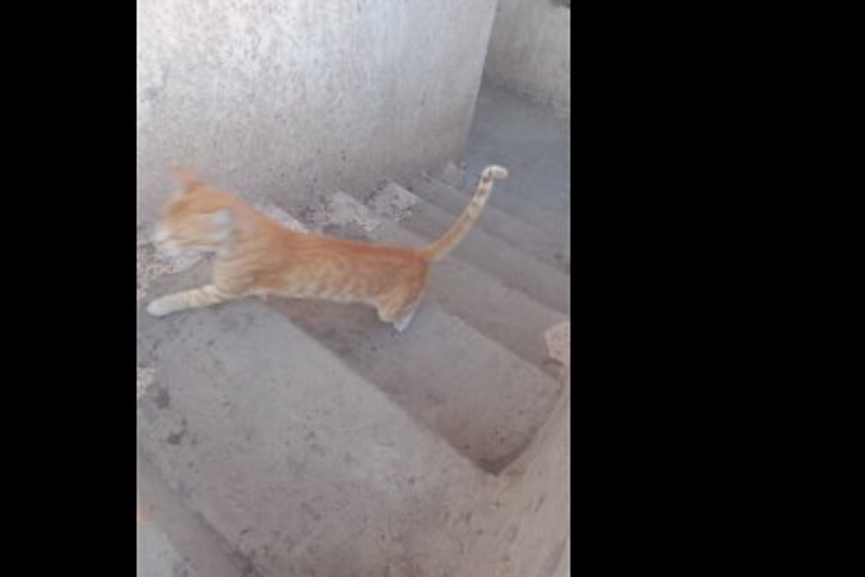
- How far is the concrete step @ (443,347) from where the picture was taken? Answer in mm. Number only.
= 1306
